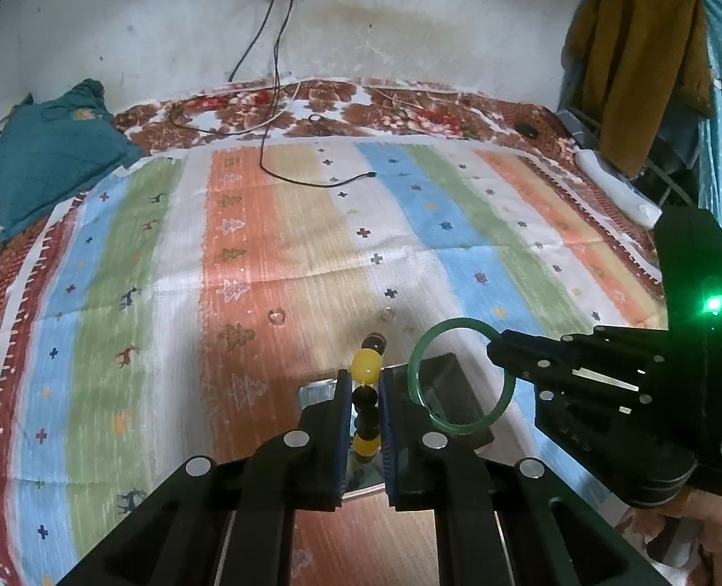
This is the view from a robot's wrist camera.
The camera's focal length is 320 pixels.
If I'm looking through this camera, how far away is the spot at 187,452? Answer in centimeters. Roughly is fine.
About 22 centimeters
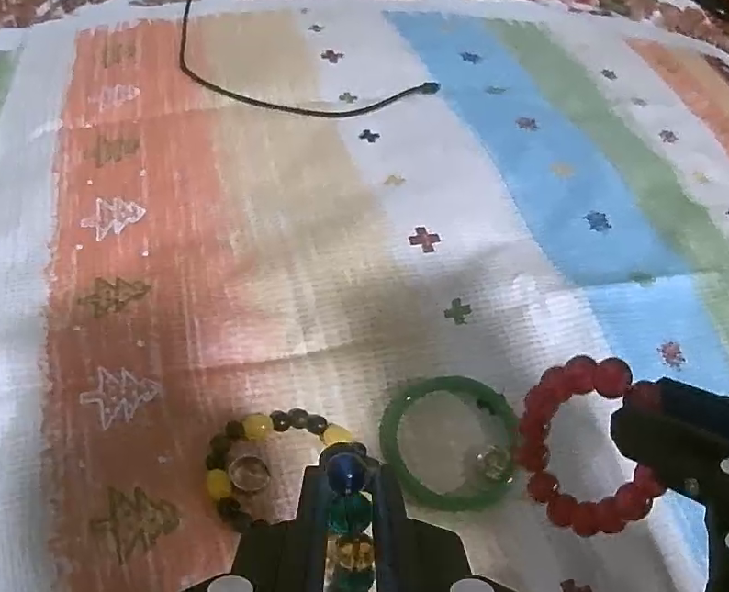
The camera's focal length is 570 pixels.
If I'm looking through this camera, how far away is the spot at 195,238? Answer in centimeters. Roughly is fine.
About 33 centimeters
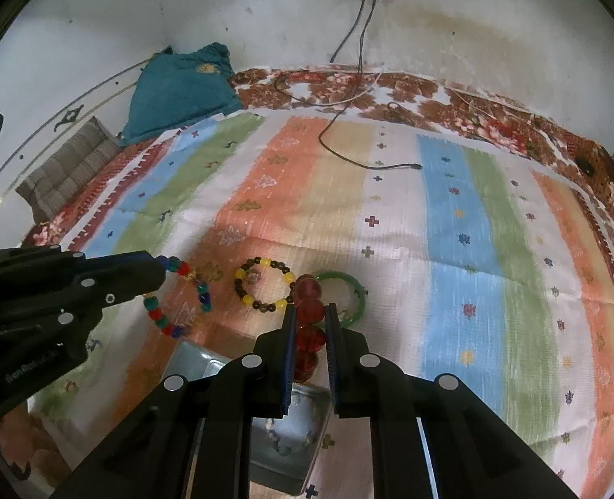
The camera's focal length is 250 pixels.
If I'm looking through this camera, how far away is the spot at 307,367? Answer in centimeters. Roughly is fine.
About 12 centimeters
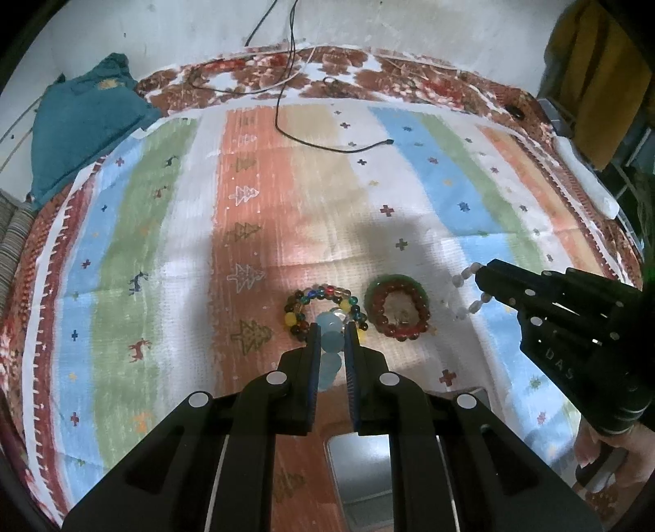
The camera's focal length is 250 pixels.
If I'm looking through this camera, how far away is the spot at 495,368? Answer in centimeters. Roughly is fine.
About 24 centimeters
